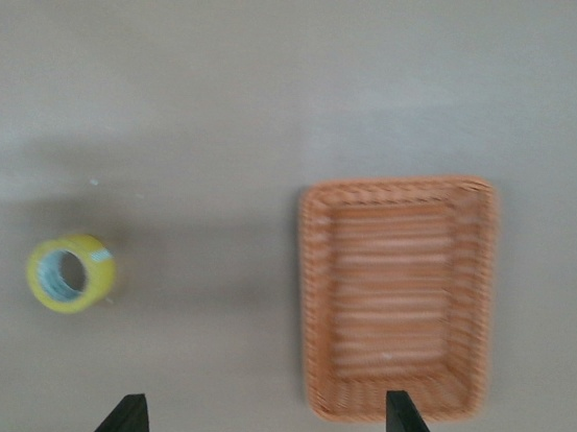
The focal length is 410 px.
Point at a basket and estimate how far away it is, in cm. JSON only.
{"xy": [398, 250], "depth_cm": 57.4}
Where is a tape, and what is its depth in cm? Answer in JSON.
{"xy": [61, 292], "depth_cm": 59.4}
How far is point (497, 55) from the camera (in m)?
0.518
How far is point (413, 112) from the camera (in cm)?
54.0
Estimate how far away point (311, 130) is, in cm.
55.5
